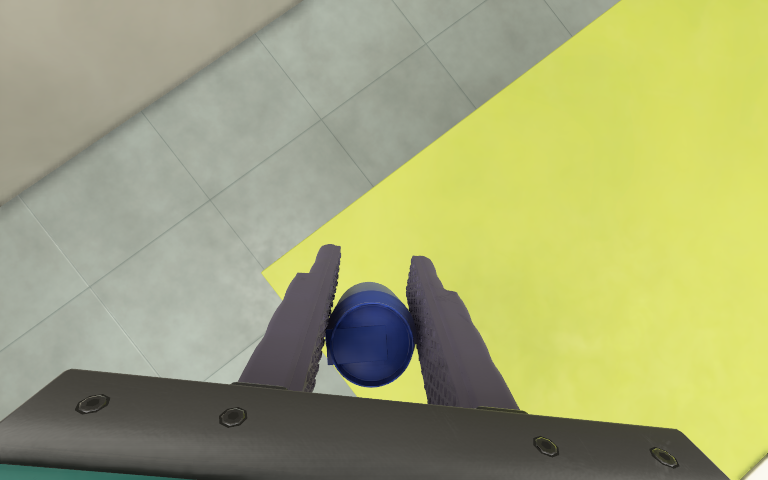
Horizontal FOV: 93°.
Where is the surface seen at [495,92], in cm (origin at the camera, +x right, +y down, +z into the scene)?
(36.3, -48.0, 118.8)

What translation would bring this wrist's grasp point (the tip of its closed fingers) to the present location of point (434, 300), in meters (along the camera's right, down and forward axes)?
(0.027, 0.008, -0.056)

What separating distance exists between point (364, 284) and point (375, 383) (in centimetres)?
6.5

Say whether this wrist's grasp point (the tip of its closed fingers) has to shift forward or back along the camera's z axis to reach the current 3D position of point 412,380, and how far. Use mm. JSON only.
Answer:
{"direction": "forward", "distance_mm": 190}

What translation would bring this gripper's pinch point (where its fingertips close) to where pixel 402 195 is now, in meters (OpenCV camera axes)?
(0.026, -0.067, 0.200)

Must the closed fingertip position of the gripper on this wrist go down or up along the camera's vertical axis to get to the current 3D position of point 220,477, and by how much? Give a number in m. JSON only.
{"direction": "down", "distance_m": 0.019}

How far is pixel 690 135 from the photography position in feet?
1.43

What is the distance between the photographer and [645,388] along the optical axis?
16.39 inches

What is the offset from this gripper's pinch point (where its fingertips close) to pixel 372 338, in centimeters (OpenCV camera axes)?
(0.1, 2.2, -6.2)

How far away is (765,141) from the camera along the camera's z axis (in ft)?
1.46

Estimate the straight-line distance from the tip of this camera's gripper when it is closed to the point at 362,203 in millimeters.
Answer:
205

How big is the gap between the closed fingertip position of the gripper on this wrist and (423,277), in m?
0.04

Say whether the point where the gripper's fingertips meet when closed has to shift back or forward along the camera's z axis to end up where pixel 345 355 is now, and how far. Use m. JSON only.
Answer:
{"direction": "back", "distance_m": 0.063}

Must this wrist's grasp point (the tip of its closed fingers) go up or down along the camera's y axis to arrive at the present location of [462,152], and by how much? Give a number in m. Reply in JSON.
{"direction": "up", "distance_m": 0.116}

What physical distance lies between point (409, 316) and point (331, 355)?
0.04 meters

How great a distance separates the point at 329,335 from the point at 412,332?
0.112 feet

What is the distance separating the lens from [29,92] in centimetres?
82.7

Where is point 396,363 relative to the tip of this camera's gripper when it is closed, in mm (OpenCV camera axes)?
(11, 33, -61)

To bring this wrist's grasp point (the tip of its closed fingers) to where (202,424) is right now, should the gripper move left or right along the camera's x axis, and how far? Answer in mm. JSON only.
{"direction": "left", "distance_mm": 26}

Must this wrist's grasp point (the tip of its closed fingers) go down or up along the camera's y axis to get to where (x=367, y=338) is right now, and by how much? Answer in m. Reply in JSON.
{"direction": "down", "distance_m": 0.022}
